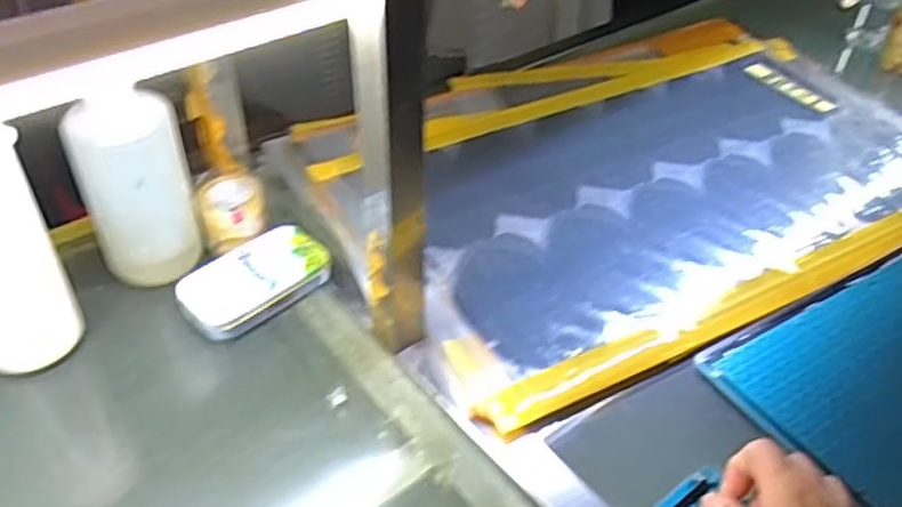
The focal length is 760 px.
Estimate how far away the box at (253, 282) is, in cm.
60.2
